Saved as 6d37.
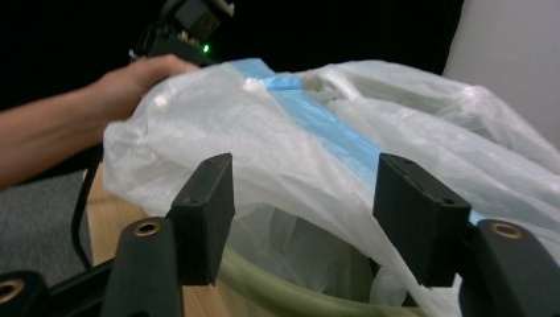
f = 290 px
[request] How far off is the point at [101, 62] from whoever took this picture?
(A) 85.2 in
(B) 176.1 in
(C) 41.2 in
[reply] C
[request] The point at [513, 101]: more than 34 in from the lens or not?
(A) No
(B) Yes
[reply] B
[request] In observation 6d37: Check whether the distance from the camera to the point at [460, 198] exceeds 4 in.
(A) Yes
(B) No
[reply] B
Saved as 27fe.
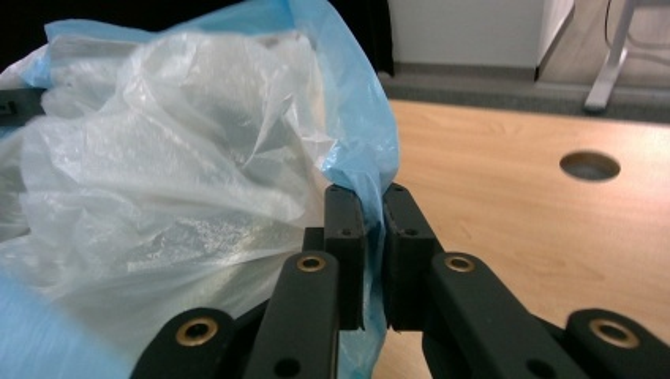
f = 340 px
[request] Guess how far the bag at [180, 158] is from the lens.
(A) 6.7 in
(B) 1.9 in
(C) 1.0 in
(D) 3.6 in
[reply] A
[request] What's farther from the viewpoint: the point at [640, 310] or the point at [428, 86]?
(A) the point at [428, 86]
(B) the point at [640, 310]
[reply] A
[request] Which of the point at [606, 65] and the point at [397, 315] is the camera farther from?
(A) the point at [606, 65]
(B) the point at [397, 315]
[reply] A
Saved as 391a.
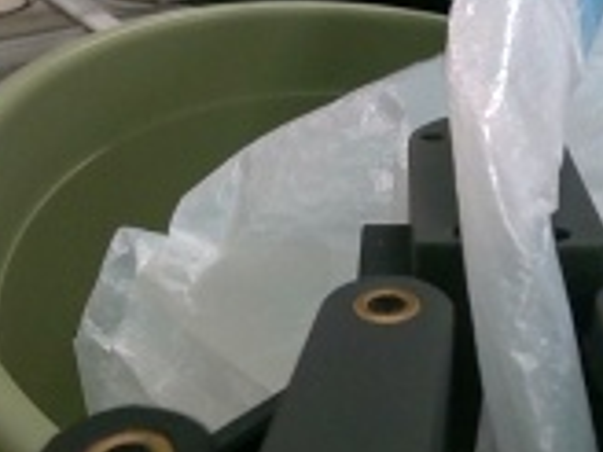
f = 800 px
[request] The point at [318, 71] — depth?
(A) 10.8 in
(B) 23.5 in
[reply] A
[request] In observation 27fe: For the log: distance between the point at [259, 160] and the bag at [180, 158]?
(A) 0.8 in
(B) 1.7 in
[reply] B
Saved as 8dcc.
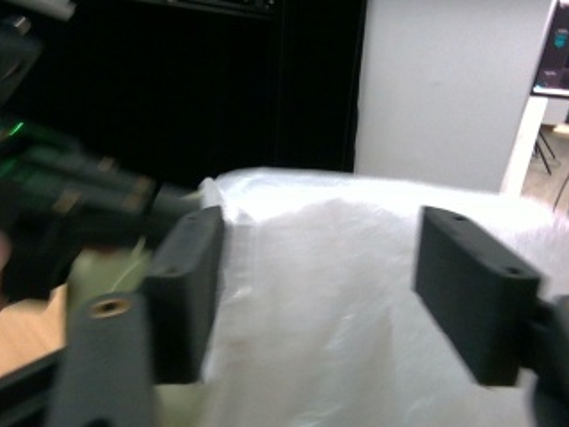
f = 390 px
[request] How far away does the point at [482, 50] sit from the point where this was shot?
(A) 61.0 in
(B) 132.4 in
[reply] A
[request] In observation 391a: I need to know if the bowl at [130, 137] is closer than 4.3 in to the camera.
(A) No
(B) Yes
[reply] A
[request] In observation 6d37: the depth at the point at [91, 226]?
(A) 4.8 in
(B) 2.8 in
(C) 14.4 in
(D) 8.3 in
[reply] C
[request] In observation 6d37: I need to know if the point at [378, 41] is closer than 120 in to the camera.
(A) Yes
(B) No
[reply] A
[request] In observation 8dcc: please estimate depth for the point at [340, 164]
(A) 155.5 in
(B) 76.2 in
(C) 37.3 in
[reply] B
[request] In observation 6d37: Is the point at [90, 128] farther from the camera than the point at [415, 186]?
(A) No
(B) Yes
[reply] B
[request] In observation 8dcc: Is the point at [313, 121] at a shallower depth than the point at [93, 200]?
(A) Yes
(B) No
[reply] B
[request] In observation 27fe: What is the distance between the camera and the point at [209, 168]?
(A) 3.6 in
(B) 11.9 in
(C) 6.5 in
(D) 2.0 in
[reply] C
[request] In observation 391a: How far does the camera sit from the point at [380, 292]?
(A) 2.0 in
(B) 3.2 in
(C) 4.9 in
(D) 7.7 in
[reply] B
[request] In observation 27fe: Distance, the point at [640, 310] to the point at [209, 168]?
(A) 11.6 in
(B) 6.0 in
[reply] A
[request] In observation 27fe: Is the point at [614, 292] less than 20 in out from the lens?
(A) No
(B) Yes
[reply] B
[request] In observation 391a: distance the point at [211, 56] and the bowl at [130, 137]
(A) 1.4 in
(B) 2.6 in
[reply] A
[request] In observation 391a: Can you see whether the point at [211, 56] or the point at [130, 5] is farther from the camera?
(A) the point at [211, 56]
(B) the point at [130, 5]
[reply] B
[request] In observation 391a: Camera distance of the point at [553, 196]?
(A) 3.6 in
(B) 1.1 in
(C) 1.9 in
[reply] A
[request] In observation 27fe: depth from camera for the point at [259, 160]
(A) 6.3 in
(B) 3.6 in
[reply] A
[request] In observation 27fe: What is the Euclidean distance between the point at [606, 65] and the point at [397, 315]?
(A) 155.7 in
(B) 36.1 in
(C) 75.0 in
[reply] C
